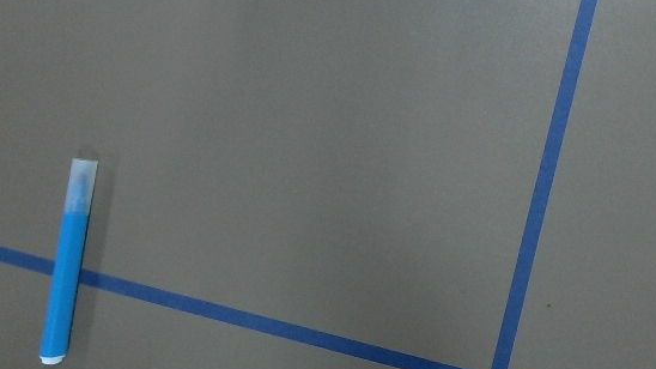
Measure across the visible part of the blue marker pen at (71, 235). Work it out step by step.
Actual size ~ 13.1 cm
Edges: (51, 363), (84, 160)
Size in pixels = sqrt((84 - 51)**2 + (363 - 160)**2) = 206 px
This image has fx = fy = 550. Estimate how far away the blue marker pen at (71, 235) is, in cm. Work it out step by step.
Depth = focal length * actual size / size in pixels = 550 * 13.1 / 206 = 35.0 cm
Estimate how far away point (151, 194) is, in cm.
36.6
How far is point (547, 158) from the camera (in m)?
0.355
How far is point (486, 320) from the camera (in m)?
0.352
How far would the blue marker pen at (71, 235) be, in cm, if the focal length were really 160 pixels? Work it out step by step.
Depth = focal length * actual size / size in pixels = 160 * 13.1 / 206 = 10.2 cm
